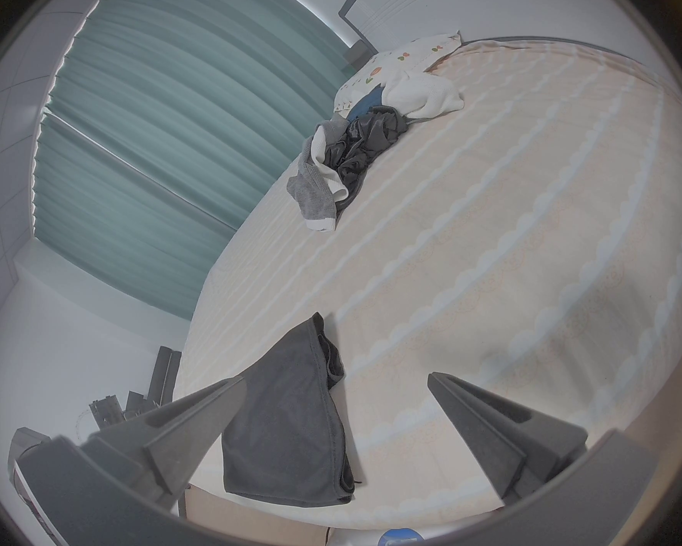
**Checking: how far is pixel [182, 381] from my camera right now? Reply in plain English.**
Depth: 0.74 m.

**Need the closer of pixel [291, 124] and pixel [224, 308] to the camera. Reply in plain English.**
Pixel [224, 308], it seems.

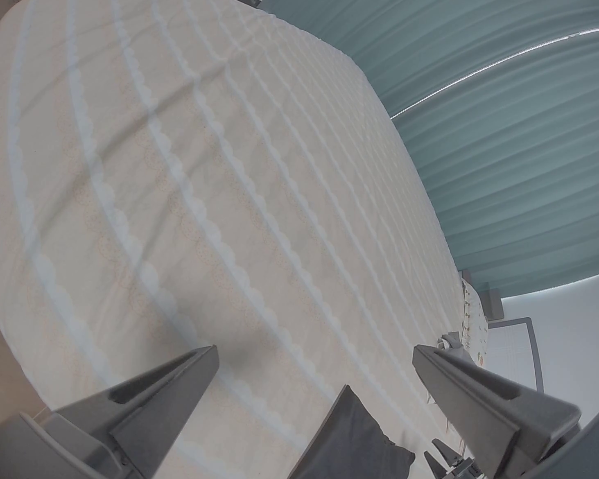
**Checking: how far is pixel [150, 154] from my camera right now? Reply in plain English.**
Depth: 0.19 m.

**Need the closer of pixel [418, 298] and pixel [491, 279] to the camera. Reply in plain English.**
Pixel [418, 298], it seems.

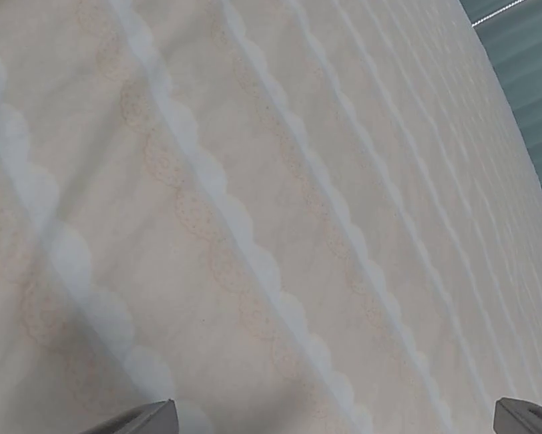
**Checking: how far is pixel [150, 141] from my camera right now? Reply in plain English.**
Depth: 0.16 m.

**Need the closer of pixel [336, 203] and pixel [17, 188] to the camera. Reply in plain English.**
Pixel [17, 188], it seems.

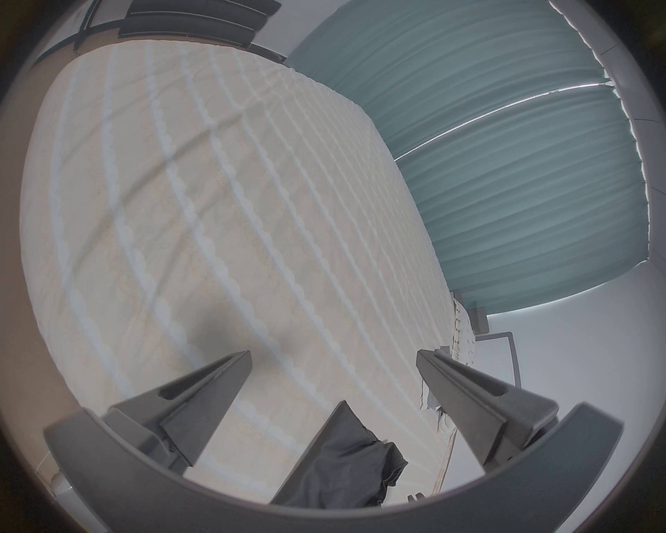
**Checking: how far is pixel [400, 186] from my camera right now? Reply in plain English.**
Depth: 0.93 m.

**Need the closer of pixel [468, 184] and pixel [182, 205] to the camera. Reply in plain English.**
Pixel [182, 205], it seems.

